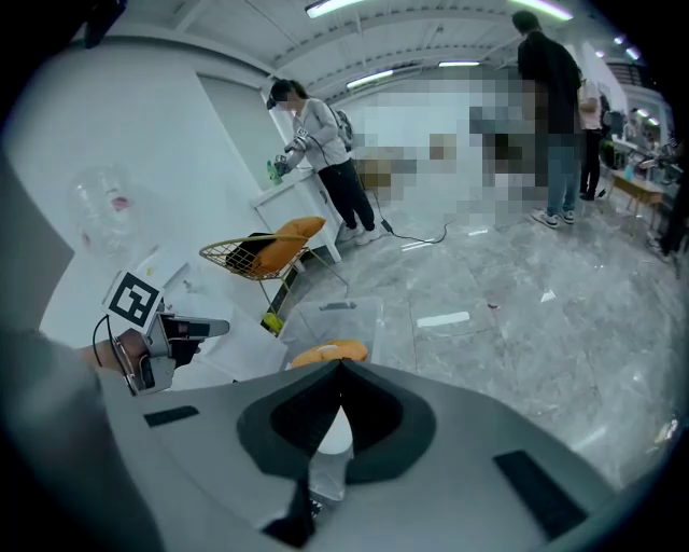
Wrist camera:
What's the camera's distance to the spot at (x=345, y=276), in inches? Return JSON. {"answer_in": 50.0}
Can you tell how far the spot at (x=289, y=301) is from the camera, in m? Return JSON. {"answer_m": 1.332}
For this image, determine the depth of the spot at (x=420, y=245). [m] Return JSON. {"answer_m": 1.183}
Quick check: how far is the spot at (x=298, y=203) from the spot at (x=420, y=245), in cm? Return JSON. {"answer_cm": 99.1}
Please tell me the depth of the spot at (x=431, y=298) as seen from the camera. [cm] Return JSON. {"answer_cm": 81.8}
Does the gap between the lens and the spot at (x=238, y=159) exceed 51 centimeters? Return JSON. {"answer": true}
